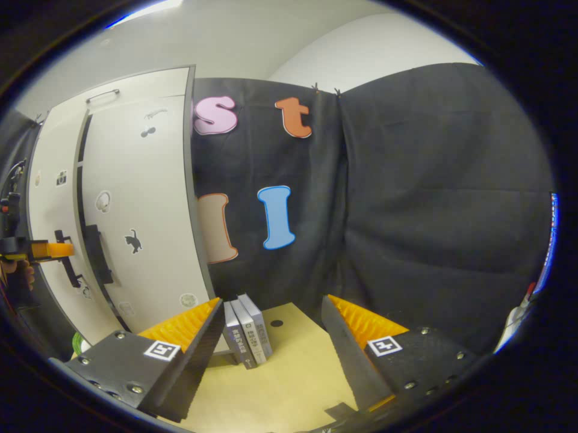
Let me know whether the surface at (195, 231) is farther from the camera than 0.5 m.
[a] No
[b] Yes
a
